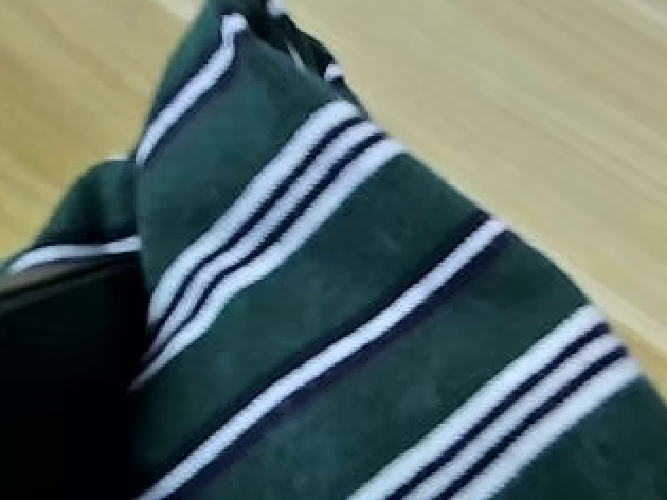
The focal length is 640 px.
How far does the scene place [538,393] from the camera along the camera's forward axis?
0.079 m

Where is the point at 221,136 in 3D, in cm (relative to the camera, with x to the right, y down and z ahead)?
(-1.7, -1.7, 10.0)

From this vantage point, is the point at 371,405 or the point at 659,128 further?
the point at 659,128

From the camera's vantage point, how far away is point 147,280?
8.9 centimetres

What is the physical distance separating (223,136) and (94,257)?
25mm

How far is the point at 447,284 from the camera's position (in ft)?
0.276

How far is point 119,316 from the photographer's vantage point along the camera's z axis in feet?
0.279

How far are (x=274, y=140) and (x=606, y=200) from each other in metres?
0.088

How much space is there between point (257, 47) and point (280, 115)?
14 millimetres

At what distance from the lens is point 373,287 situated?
90 millimetres

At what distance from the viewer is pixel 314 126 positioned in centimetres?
9.8

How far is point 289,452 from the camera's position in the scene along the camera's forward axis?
0.251 ft

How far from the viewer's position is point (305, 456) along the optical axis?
0.250 feet

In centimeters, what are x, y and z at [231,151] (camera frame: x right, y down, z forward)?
(-1.5, -1.5, 9.8)

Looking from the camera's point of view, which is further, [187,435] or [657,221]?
[657,221]

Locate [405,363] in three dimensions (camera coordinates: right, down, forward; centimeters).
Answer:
(1.0, 1.5, 8.6)

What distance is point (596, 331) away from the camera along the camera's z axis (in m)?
0.077

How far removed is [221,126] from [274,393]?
0.142 feet
